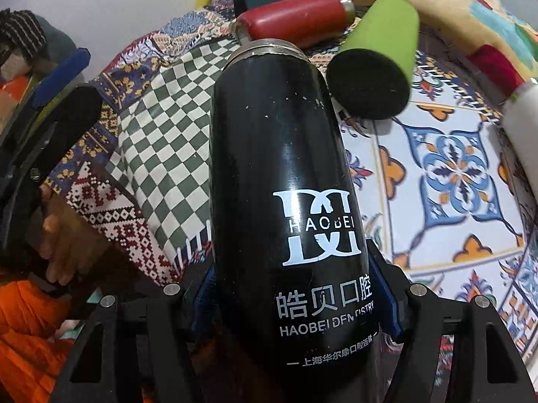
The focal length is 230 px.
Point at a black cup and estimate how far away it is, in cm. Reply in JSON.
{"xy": [284, 177], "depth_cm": 7.4}
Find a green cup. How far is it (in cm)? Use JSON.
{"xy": [375, 60], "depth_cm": 12.9}
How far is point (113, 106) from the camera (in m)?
0.22
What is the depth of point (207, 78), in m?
0.22
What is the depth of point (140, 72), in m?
0.23
